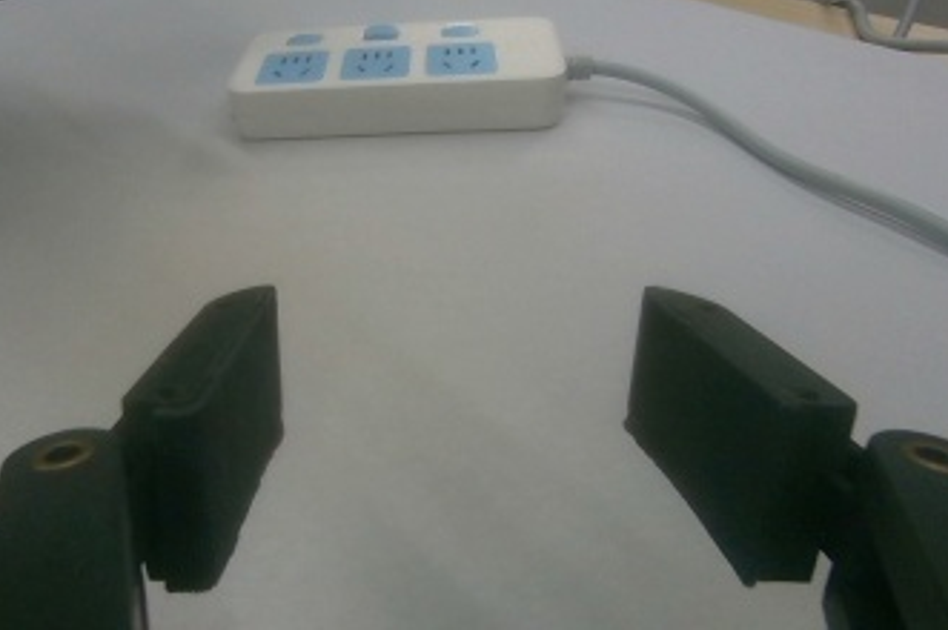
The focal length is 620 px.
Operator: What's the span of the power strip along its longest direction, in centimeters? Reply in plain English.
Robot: About 16.0 centimetres, I think.
